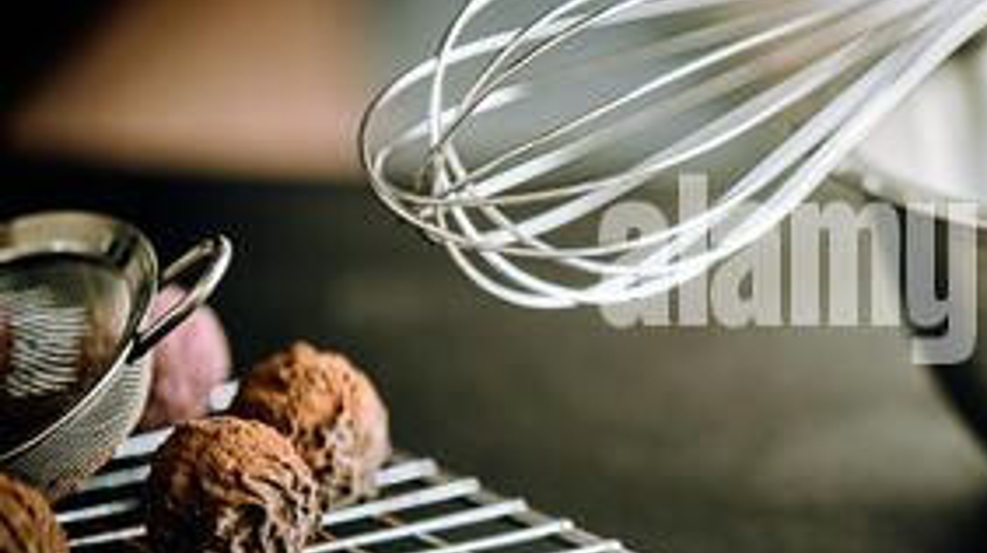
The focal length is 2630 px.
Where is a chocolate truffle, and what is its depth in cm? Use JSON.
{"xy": [229, 502], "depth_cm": 44.9}
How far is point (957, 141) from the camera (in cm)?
58.8
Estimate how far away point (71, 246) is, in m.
0.51
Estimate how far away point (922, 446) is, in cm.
57.4
